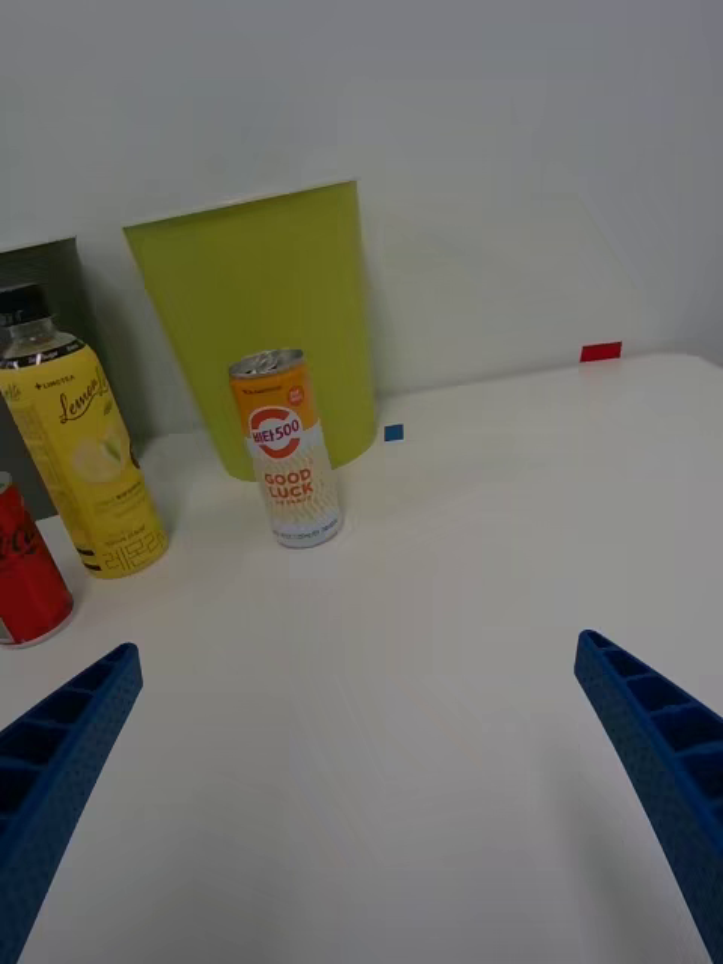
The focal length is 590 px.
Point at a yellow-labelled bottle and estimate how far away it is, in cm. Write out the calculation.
Pixel: (77, 460)
Opposite edges: (29, 450), (118, 407)
Span in pixels = √((118 − 29)² + (450 − 407)²) = 99 px
True span ≈ 6.4 cm
Depth = focal length × true span / span in pixels = 590 × 6.4 / 99 = 38.1 cm
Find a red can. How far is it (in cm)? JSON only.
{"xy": [23, 565], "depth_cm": 36.4}
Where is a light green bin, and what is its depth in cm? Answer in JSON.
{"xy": [264, 309], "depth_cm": 45.2}
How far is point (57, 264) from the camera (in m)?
0.49
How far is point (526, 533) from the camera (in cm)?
39.8
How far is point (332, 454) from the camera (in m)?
0.53
